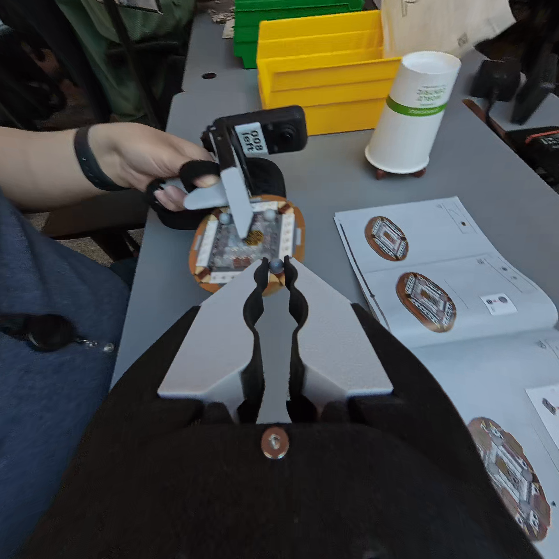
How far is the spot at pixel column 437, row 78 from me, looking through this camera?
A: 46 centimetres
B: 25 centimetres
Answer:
B
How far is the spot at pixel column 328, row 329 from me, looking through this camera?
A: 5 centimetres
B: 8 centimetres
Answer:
B
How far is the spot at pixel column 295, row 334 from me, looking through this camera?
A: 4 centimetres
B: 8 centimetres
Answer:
B
